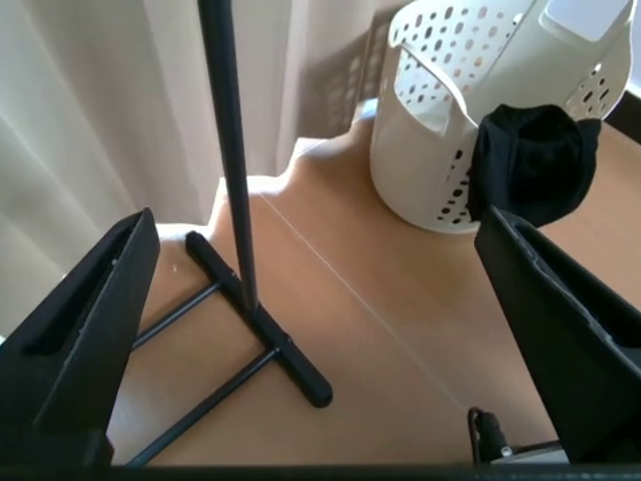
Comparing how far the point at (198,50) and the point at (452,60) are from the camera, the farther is the point at (452,60).
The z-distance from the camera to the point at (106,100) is 57 cm.
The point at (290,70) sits 74 cm from the camera.
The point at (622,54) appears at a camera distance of 76 cm.
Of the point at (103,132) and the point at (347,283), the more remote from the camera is the point at (347,283).
